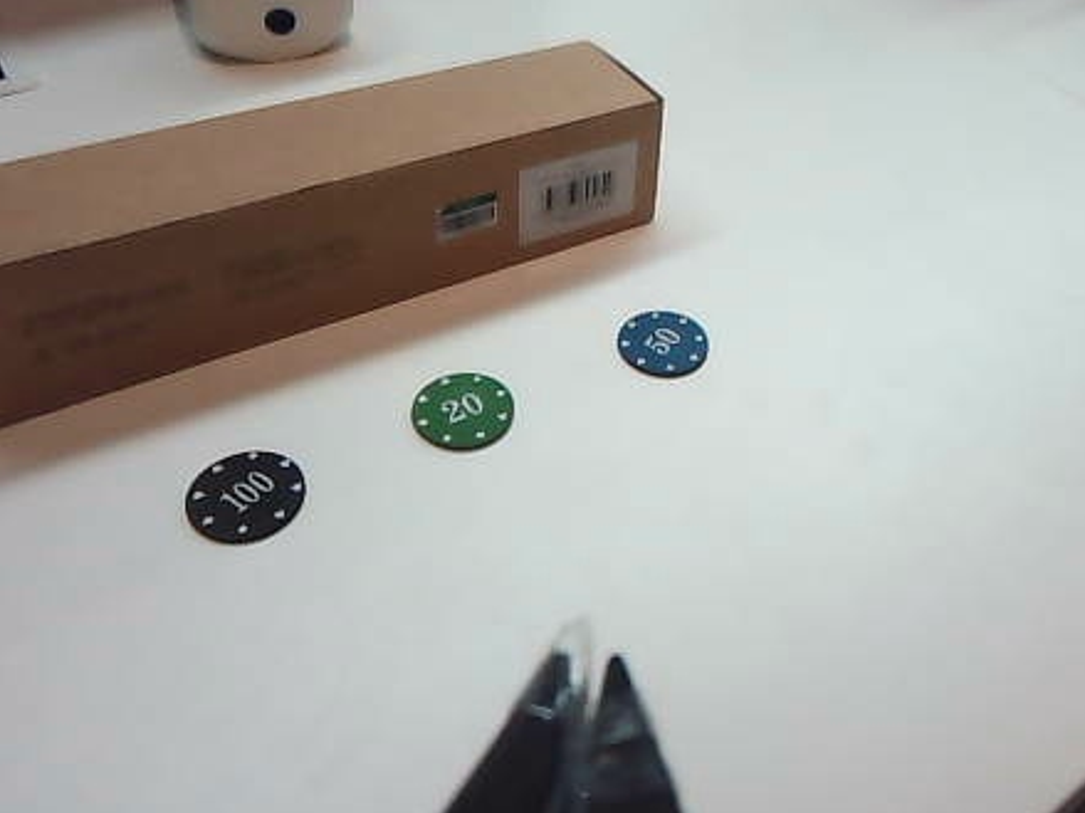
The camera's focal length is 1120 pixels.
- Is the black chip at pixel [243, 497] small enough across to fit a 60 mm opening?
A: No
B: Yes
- B
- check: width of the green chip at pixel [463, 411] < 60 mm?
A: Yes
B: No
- A
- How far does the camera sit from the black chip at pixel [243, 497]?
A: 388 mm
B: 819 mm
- A
